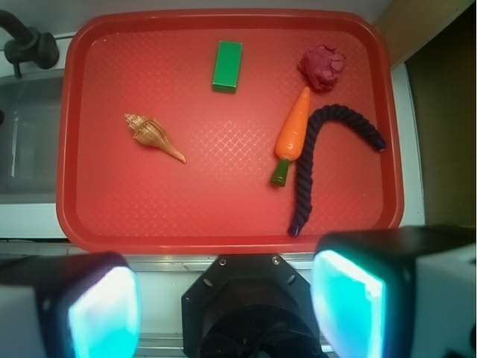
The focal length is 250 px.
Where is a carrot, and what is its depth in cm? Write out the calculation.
Pixel: (292, 130)
Edges: (275, 186), (308, 87)
Apparent span = sqrt((308 - 275)^2 + (186 - 87)^2) = 104 px
Actual span ≈ 12.8 cm
Distance from the camera = focal length * actual span / apparent span = 250 * 12.8 / 104 = 30.8 cm
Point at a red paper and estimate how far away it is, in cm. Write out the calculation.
Pixel: (322, 68)
Edges: (311, 85), (330, 48)
Apparent span = sqrt((330 - 311)^2 + (85 - 48)^2) = 42 px
Actual span ≈ 4.5 cm
Distance from the camera = focal length * actual span / apparent span = 250 * 4.5 / 42 = 26.8 cm
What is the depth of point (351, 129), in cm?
30.3
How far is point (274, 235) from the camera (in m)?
0.29
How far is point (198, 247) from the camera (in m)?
0.28
